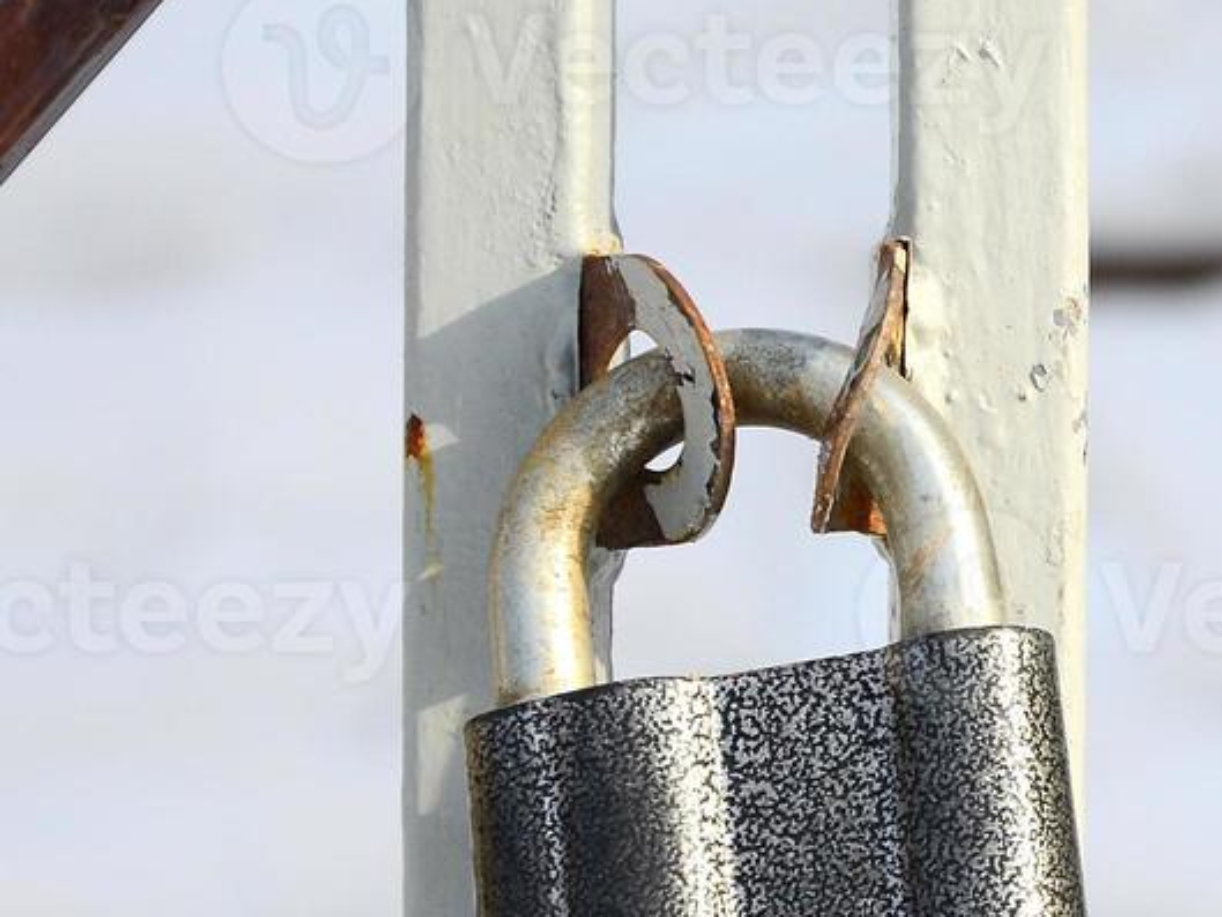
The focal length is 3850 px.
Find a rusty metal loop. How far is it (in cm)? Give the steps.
Location: (698, 396)
Edge pixels: (631, 252), (689, 541)
Size in the image = √((689 − 631)² + (541 − 252)²) = 295 px
Actual size ≈ 4.1 cm
Distance from the camera = focal length × actual size ÷ size in the image = 3850 × 4.1 ÷ 295 = 53.5 cm
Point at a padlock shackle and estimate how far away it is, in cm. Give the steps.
Location: (647, 423)
Edge pixels: (495, 539), (962, 460)
Size in the image = √((962 − 495)² + (539 − 460)²) = 474 px
Actual size ≈ 6.5 cm
Distance from the camera = focal length × actual size ÷ size in the image = 3850 × 6.5 ÷ 474 = 52.8 cm
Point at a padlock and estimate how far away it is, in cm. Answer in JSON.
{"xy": [765, 781], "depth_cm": 51.5}
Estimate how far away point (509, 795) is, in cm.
51.0
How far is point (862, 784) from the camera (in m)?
0.513
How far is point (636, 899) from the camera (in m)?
0.503
